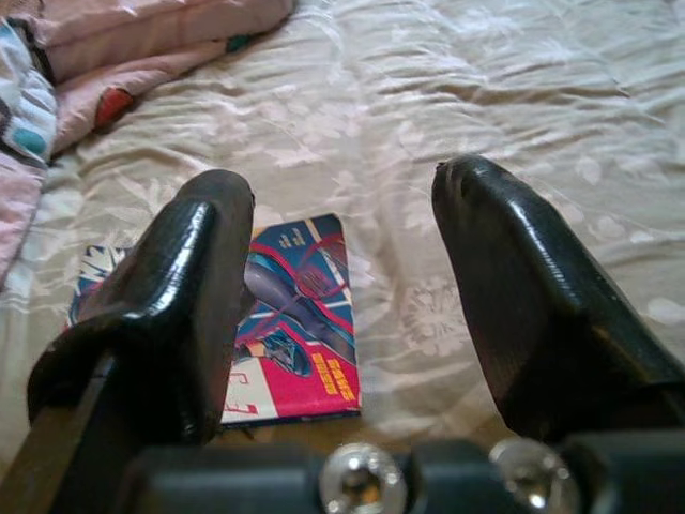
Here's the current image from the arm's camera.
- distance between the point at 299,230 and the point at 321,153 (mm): 120
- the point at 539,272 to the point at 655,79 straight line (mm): 509
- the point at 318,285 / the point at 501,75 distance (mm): 338
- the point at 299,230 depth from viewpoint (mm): 325
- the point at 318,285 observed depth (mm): 301
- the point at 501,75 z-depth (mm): 469
